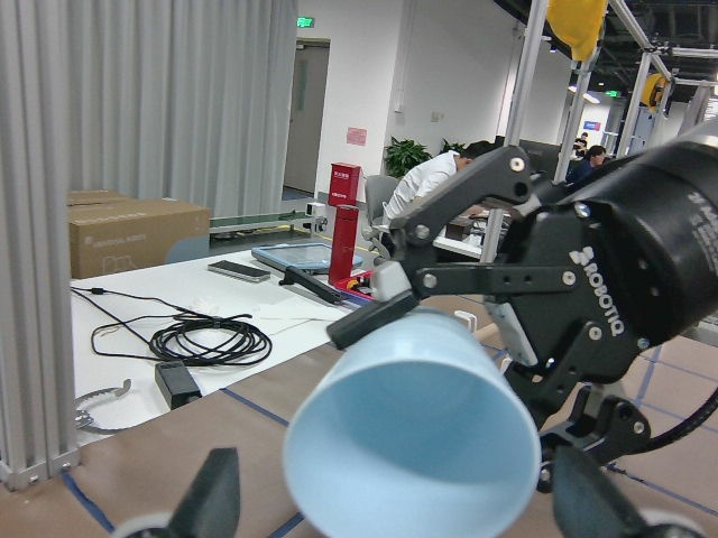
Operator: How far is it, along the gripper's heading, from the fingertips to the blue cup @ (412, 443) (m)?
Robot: 0.066 m forward.
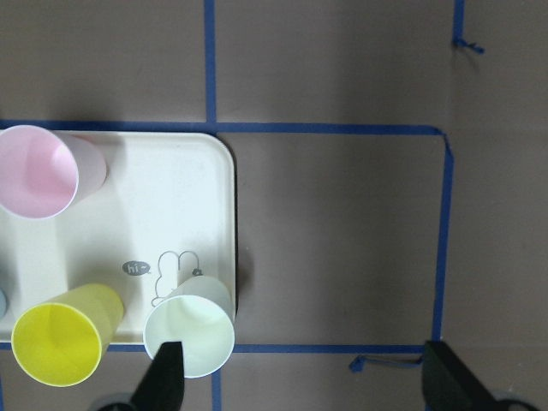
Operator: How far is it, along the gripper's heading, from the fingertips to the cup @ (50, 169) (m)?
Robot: 0.207 m forward.
